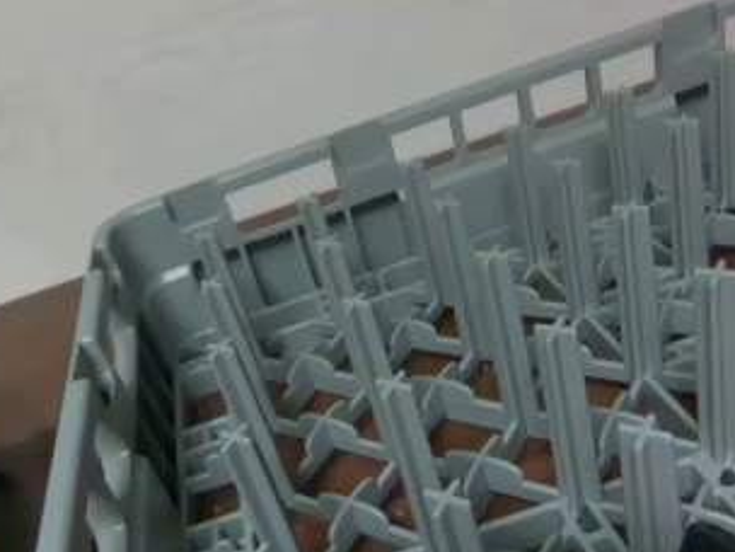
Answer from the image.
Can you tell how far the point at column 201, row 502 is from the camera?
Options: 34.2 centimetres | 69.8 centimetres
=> 34.2 centimetres
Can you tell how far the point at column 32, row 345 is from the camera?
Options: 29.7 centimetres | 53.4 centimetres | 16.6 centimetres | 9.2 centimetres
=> 53.4 centimetres
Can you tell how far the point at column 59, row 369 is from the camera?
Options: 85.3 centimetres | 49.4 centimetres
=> 49.4 centimetres
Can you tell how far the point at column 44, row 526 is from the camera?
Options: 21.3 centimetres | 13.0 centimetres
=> 21.3 centimetres
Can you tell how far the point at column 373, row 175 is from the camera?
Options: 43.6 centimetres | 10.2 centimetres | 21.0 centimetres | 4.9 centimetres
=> 43.6 centimetres
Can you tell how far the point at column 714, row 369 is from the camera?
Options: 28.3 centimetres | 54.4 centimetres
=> 28.3 centimetres
